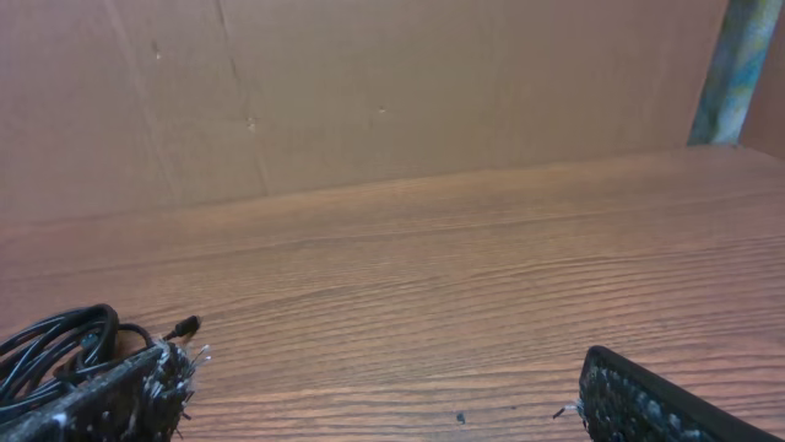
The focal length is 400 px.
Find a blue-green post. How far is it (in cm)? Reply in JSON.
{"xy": [736, 62], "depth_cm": 56.6}
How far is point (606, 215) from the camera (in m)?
0.468
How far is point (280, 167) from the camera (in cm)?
61.1
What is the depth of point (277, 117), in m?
0.574
